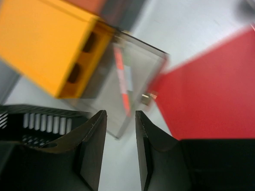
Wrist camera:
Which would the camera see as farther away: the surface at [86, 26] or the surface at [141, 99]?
The surface at [141, 99] lies farther out.
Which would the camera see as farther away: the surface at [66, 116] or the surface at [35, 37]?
The surface at [66, 116] lies farther out.
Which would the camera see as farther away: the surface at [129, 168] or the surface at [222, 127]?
The surface at [129, 168] lies farther out.
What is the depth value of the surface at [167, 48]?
It's 14.8 inches away.
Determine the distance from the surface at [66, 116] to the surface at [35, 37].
They're about 8.1 inches apart.
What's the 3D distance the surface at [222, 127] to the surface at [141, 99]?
Around 7.0 inches.
